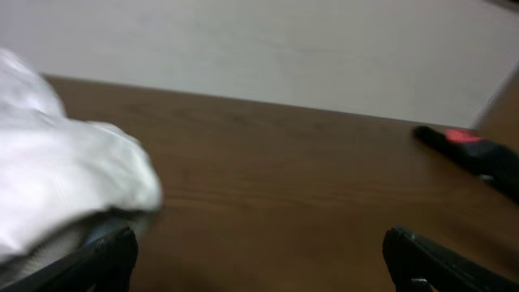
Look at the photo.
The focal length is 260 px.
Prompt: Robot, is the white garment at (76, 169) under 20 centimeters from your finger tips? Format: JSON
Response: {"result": true}

